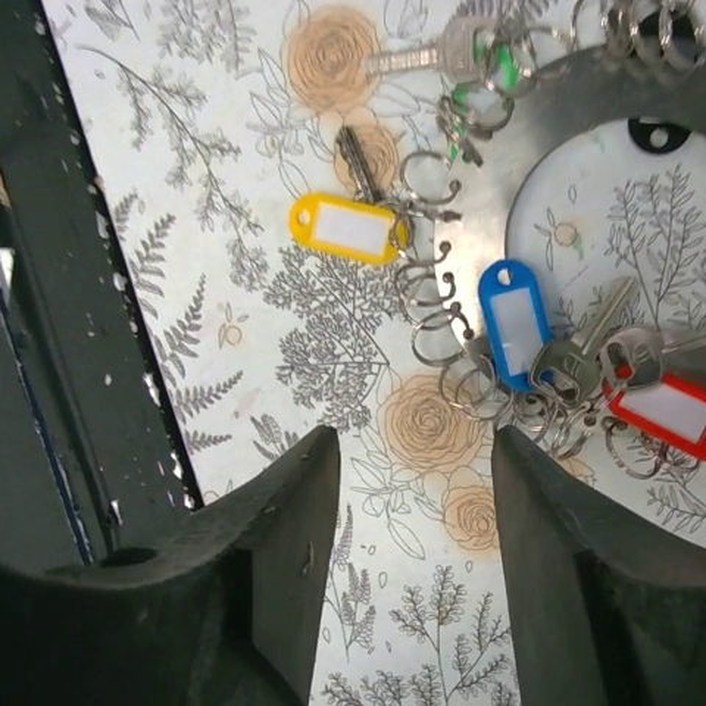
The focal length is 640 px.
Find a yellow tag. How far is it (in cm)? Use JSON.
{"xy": [340, 227], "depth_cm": 24.8}
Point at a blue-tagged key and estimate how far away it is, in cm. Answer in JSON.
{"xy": [514, 309], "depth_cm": 23.4}
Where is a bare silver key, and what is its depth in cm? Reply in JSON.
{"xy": [449, 55], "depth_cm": 23.7}
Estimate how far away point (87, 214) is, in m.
0.27
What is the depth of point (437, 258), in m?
0.24
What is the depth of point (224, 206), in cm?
26.1
